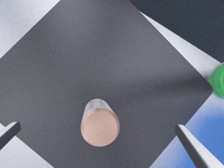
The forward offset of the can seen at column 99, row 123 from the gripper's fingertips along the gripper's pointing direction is 10.5 cm.
